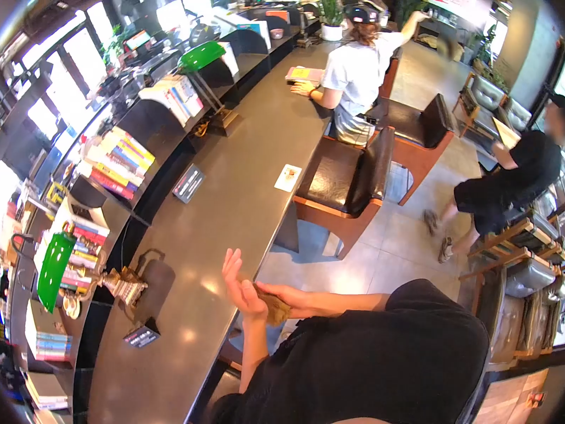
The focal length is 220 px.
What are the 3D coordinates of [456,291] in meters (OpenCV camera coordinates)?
(1.503, 0.685, 1.330)

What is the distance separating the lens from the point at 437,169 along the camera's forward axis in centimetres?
199.3

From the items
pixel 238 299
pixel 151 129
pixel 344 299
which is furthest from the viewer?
pixel 151 129

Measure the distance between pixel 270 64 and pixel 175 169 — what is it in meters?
0.981

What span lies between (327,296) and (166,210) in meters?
0.767

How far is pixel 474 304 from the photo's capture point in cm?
98.8

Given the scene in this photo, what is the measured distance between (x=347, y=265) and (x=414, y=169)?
856 mm

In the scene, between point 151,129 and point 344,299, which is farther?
point 151,129

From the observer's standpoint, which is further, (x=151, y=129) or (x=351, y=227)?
(x=351, y=227)

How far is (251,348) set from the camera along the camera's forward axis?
15.63 inches

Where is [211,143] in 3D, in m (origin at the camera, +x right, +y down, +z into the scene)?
(-0.360, -0.349, 1.026)

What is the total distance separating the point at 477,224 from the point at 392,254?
2.575ft

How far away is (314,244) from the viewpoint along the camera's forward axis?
1591 millimetres

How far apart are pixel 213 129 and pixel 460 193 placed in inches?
63.71

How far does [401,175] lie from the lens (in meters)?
1.758

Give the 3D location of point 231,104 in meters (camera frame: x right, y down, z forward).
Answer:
(-0.286, -0.596, 1.077)

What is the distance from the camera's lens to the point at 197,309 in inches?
26.48

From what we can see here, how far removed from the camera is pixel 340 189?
39.63 inches

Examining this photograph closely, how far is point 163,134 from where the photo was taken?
810mm

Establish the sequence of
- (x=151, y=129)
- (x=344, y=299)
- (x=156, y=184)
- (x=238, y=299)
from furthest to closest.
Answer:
1. (x=156, y=184)
2. (x=151, y=129)
3. (x=344, y=299)
4. (x=238, y=299)

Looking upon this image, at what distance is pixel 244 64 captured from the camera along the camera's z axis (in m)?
1.132

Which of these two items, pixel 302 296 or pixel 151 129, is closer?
pixel 302 296

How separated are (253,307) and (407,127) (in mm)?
1426
